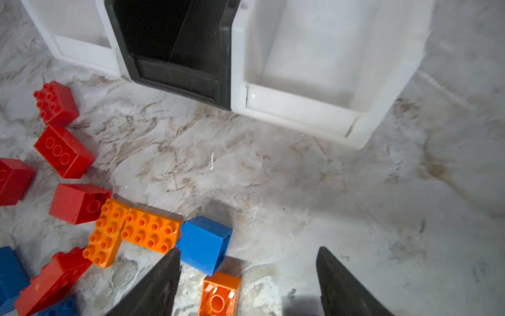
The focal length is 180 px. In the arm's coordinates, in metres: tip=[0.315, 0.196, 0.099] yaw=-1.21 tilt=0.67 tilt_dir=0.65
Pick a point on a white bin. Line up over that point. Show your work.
White bin: at (327, 58)
Where the gripper would land: (266, 225)
Gap right in the picture ≈ 0.069 m
Gap up in the picture ≈ 0.160 m
Picture right, in the arm's axes = (cos(yaw), sin(yaw)) = (cos(-1.21), sin(-1.21)) = (0.353, -0.936)
Picture up, in the arm's axes = (-sin(yaw), cos(yaw)) = (0.936, 0.353)
Move = gap right × picture right + gap up × picture up = 0.069 × (0.353, -0.936) + 0.160 × (0.936, 0.353) = (0.174, -0.008) m
Target = tip + move = (0.315, 0.196) + (0.174, -0.008) = (0.489, 0.188) m
Length of the move = √(0.174² + (-0.008)²) = 0.174 m
Lined up already (within 0.02 m)? 0.174 ≥ 0.02, so no
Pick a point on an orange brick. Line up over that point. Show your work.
Orange brick: at (100, 251)
Where the gripper would land: (266, 225)
Gap right in the picture ≈ -0.182 m
Gap up in the picture ≈ -0.029 m
Picture right, in the arm's axes = (cos(yaw), sin(yaw)) = (cos(-1.21), sin(-1.21)) = (0.353, -0.936)
Picture up, in the arm's axes = (-sin(yaw), cos(yaw)) = (0.936, 0.353)
Move = gap right × picture right + gap up × picture up = -0.182 × (0.353, -0.936) + (-0.029) × (0.936, 0.353) = (-0.091, 0.160) m
Target = tip + move = (0.315, 0.196) + (-0.091, 0.160) = (0.224, 0.356) m
Length of the move = √((-0.091)² + 0.160²) = 0.184 m
Lined up already (within 0.02 m)? 0.184 ≥ 0.02, so no
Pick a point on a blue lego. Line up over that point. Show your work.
Blue lego: at (202, 244)
Where the gripper would land: (266, 225)
Gap right in the picture ≈ -0.052 m
Gap up in the picture ≈ -0.010 m
Picture right, in the arm's axes = (cos(yaw), sin(yaw)) = (cos(-1.21), sin(-1.21)) = (0.353, -0.936)
Picture up, in the arm's axes = (-sin(yaw), cos(yaw)) = (0.936, 0.353)
Move = gap right × picture right + gap up × picture up = -0.052 × (0.353, -0.936) + (-0.010) × (0.936, 0.353) = (-0.028, 0.045) m
Target = tip + move = (0.315, 0.196) + (-0.028, 0.045) = (0.287, 0.241) m
Length of the move = √((-0.028)² + 0.045²) = 0.053 m
Lined up already (within 0.02 m)? 0.053 ≥ 0.02, so no
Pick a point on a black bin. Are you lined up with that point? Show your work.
Black bin: at (172, 35)
Where the gripper would land: (266, 225)
Gap right in the picture ≈ -0.108 m
Gap up in the picture ≈ 0.209 m
Picture right, in the arm's axes = (cos(yaw), sin(yaw)) = (cos(-1.21), sin(-1.21)) = (0.353, -0.936)
Picture up, in the arm's axes = (-sin(yaw), cos(yaw)) = (0.936, 0.353)
Move = gap right × picture right + gap up × picture up = -0.108 × (0.353, -0.936) + 0.209 × (0.936, 0.353) = (0.158, 0.175) m
Target = tip + move = (0.315, 0.196) + (0.158, 0.175) = (0.473, 0.371) m
Length of the move = √(0.158² + 0.175²) = 0.236 m
Lined up (within 0.02 m)? 0.236 ≥ 0.02, so no
